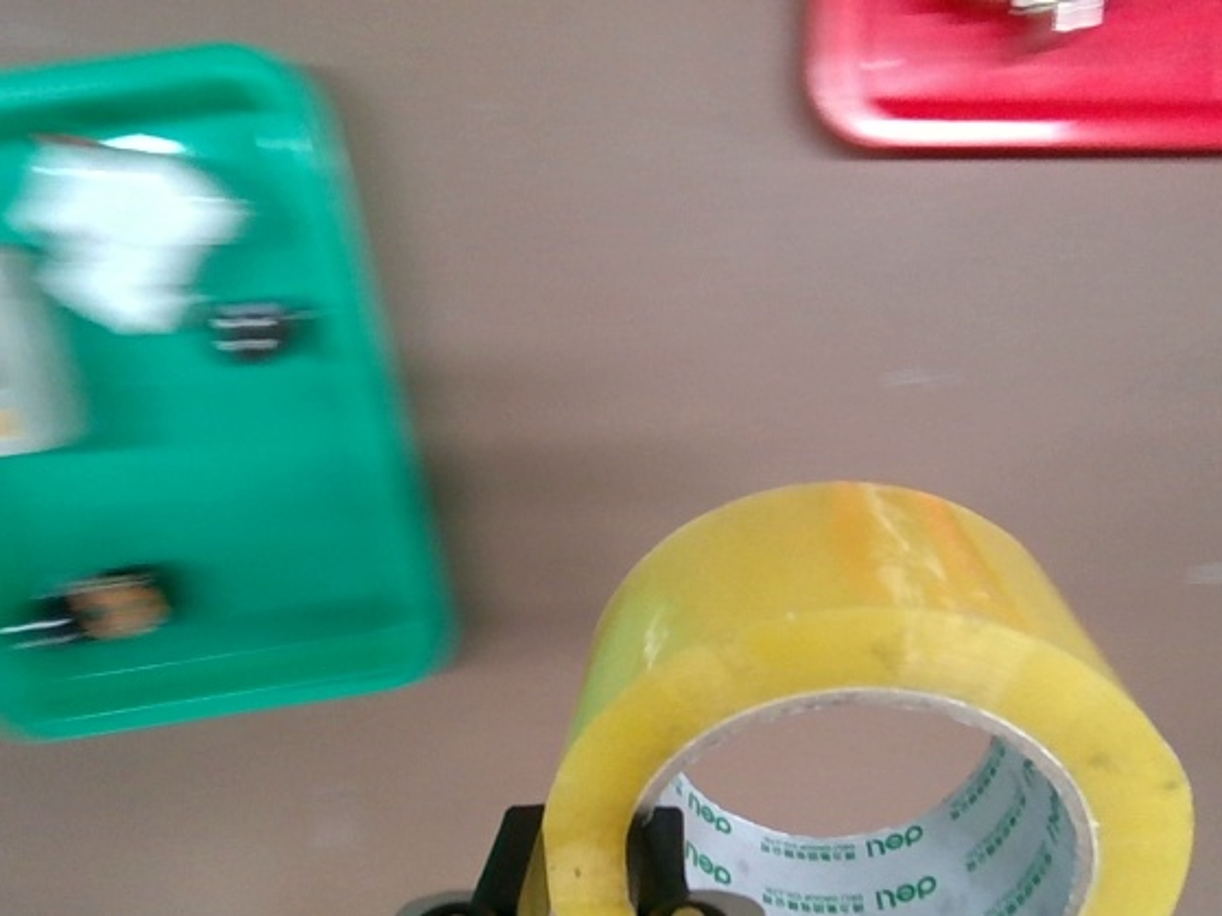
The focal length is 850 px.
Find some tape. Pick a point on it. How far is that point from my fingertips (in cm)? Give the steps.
Where the fingertips would meet: pixel (594, 854), depth ~ 16.4 cm
Tape: pixel (812, 595), depth ~ 12.2 cm
Forward = object depth - fingertip depth = 12.2 - 16.4 = -4.2 cm
Right of the fingertips ~ 3.4 cm
Down from the fingertips ~ -5.3 cm
Total distance = sqrt(forward**2 + right**2 + down**2) = sqrt((-4.2)**2 + 3.4**2 + (-5.3)**2) = 7.6 cm
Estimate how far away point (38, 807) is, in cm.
52.7
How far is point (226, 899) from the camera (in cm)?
56.0
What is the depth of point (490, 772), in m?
0.540
